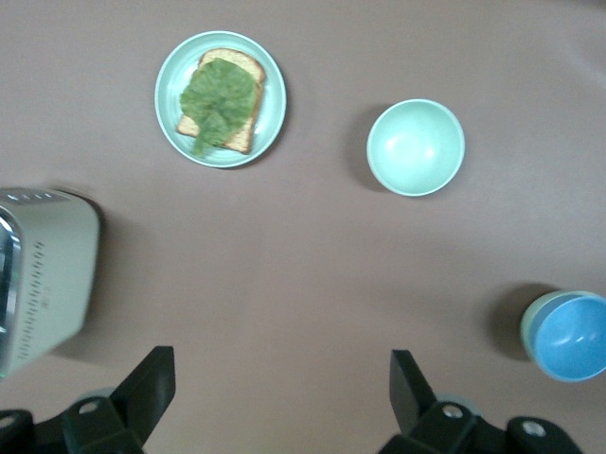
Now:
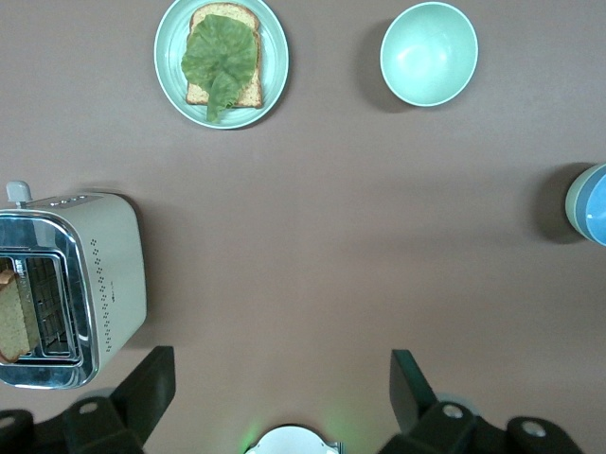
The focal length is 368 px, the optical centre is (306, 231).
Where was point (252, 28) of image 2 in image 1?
[256, 80]
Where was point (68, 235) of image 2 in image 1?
[12, 233]
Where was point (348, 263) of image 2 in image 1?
[297, 325]
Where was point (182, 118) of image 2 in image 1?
[168, 145]
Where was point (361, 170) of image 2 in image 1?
[330, 237]
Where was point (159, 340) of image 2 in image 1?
[87, 354]
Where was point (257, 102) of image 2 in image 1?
[243, 148]
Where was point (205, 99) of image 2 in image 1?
[195, 133]
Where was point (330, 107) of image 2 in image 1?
[314, 170]
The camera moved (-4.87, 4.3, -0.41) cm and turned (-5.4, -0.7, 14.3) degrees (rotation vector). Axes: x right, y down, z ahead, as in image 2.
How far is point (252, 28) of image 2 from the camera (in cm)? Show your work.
In image 1: (256, 80)
Lens distortion: small
Without the rotation = (256, 80) rotated by (5.4, 0.7, -14.3) degrees = (217, 56)
Shift in x = 217 - 252 = -35 px
Pixels from centre = 217 - 306 = -89 px
Depth = (focal length · move right - pixels from centre · move ahead) / shift = (368 · (-4.87) - (-89) · (-0.41)) / (-35) = (-1792.16 - 36.49) / (-35) = -1828.65 / (-35) = 52.2 cm
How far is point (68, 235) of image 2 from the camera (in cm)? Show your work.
In image 1: (12, 233)
Lens distortion: small
Without the rotation = (12, 233) rotated by (5.4, 0.7, -14.3) degrees = (26, 270)
Shift in x = 26 - 68 = -42 px
Pixels from centre = 26 - 306 = -280 px
Depth = (focal length · move right - pixels from centre · move ahead) / shift = (368 · (-4.87) - (-280) · (-0.41)) / (-42) = (-1792.16 - 114.8) / (-42) = -1906.96 / (-42) = 45.4 cm
